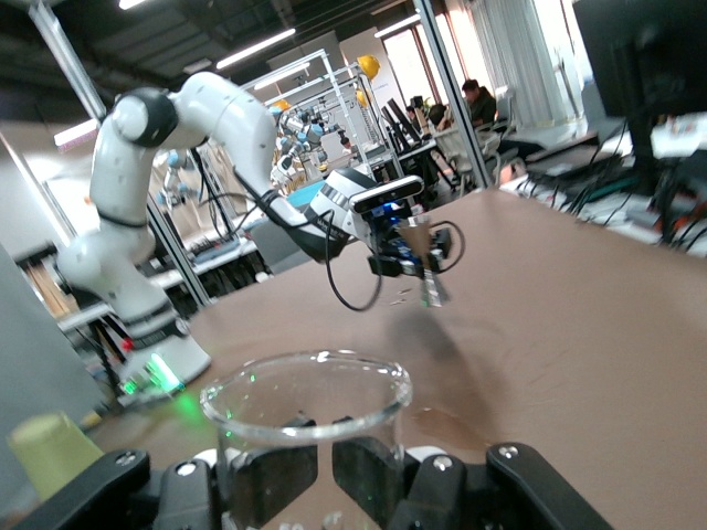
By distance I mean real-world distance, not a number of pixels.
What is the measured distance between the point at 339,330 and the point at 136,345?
0.463 meters

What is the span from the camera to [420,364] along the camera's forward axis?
2.224ft

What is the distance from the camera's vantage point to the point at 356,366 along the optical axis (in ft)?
0.454

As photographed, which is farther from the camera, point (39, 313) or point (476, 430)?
point (39, 313)

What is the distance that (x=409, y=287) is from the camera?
98.6 cm

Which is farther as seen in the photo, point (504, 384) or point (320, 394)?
point (504, 384)

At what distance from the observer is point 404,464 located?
4.57 inches

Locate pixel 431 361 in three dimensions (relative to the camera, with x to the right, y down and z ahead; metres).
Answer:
(0.119, 0.149, 0.673)

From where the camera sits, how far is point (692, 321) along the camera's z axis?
1.709 feet

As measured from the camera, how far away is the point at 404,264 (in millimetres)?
652

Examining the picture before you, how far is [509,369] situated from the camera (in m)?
0.579

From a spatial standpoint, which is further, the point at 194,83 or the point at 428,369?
the point at 194,83

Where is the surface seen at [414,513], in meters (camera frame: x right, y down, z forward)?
(0.014, 0.058, 0.099)

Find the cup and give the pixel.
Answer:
[306,425]

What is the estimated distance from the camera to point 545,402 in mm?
499

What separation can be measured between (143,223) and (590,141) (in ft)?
4.447

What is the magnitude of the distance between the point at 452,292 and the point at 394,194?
0.332 meters

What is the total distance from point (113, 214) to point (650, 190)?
1.136m
